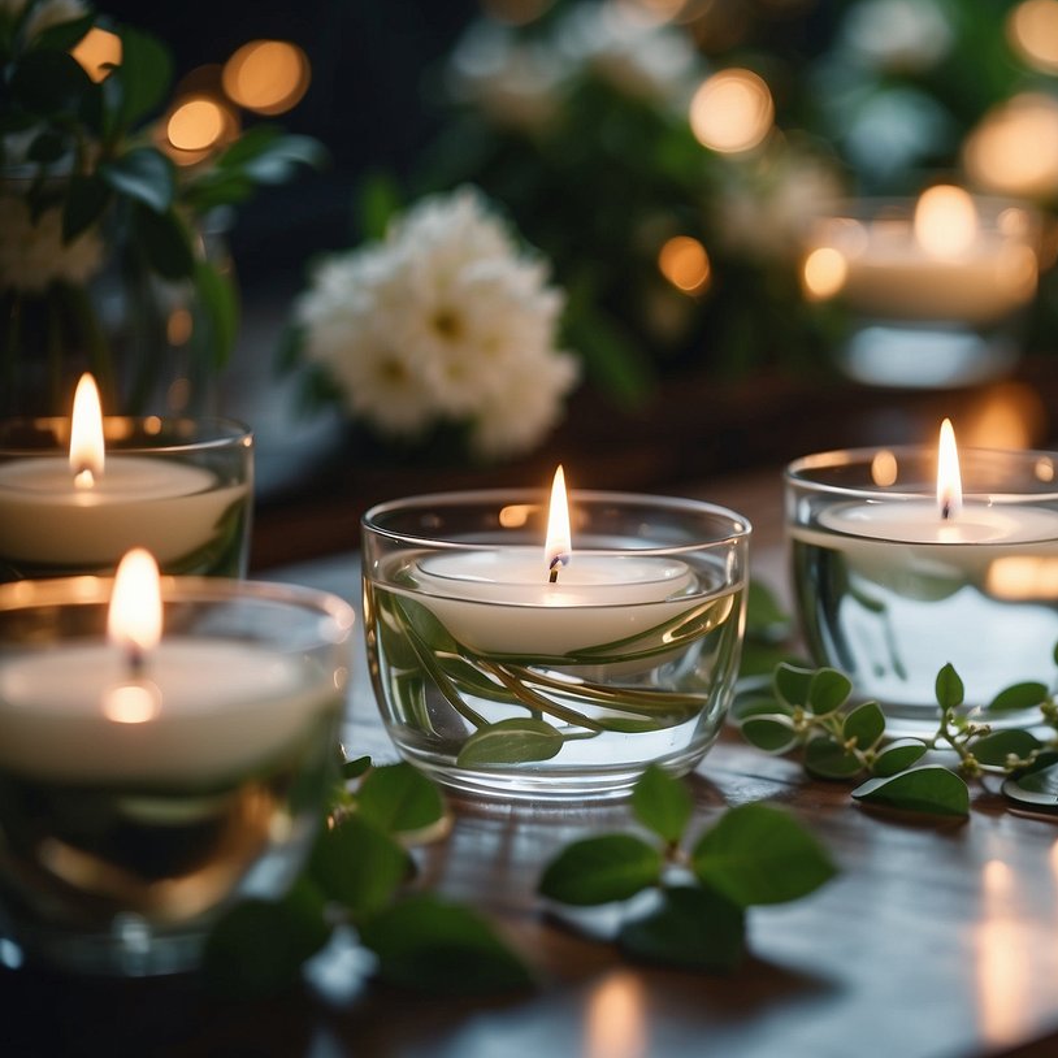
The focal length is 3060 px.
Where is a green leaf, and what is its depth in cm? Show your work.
Pixel: (442, 949)
Edge pixels: (361, 926), (532, 975)
Span in the image = sqrt((532 - 361)^2 + (975 - 926)^2) = 178 px
Actual span: about 3.8 cm
Distance = focal length * actual span / span in the image = 3060 * 3.8 / 178 = 65.3 cm
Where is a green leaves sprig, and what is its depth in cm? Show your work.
Pixel: (367, 903)
Edge pixels: (212, 932), (486, 919)
Span in the image = sqrt((486 - 212)^2 + (932 - 919)^2) = 274 px
Actual span: about 6.0 cm
Distance = focal length * actual span / span in the image = 3060 * 6.0 / 274 = 67.0 cm
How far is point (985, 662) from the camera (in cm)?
83.3
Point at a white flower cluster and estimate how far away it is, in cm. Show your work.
Pixel: (442, 330)
Edge pixels: (319, 267), (564, 393)
Span in the image = sqrt((564 - 319)^2 + (393 - 267)^2) = 276 px
Actual span: about 10.0 cm
Distance = focal length * actual span / span in the image = 3060 * 10.0 / 276 = 110.9 cm
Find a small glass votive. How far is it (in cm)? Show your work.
Pixel: (550, 636)
Edge pixels: (368, 638), (742, 633)
Span in the image = sqrt((742 - 368)^2 + (638 - 633)^2) = 374 px
Actual span: about 9.4 cm
Distance = focal length * actual span / span in the image = 3060 * 9.4 / 374 = 76.9 cm
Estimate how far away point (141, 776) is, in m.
0.636
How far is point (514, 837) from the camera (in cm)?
75.2
